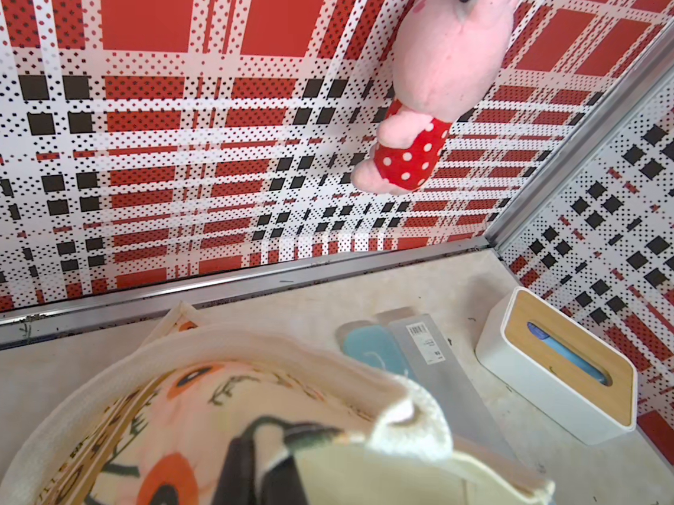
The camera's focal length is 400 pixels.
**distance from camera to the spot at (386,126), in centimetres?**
It's roughly 36.8 cm from the lens.

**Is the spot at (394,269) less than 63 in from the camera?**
Yes.

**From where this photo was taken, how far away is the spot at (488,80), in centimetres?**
The depth is 36.0 cm.

